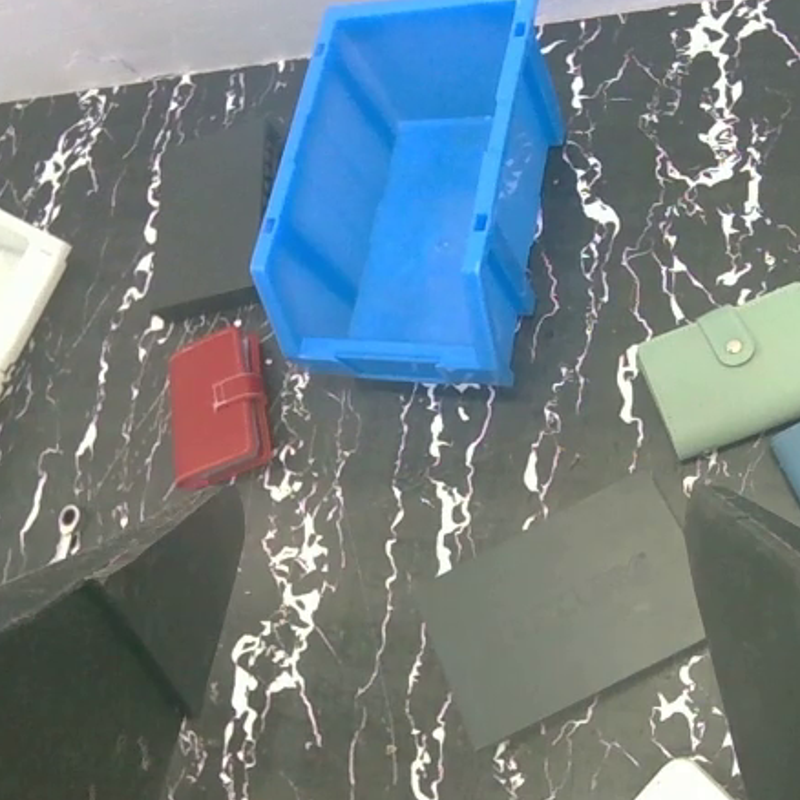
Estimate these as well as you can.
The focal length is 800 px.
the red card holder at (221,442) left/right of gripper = left
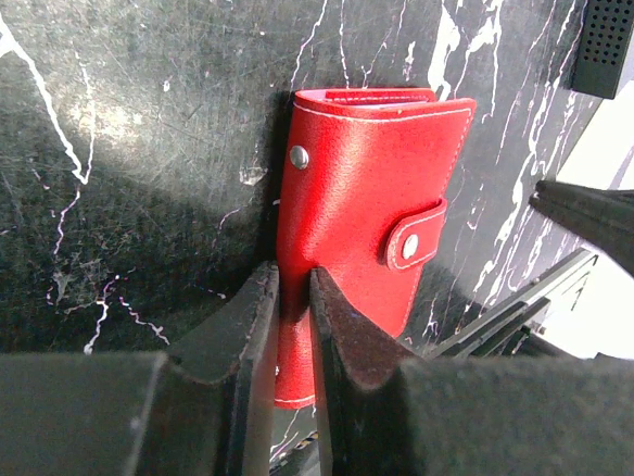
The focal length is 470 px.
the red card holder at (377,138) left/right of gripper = right
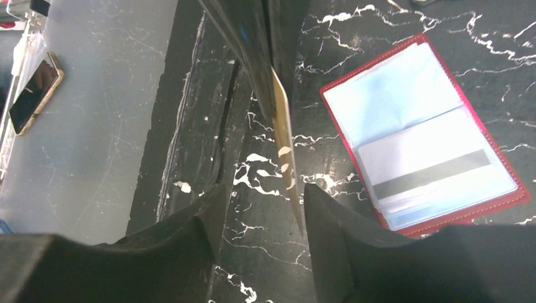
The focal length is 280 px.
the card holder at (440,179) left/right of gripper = right
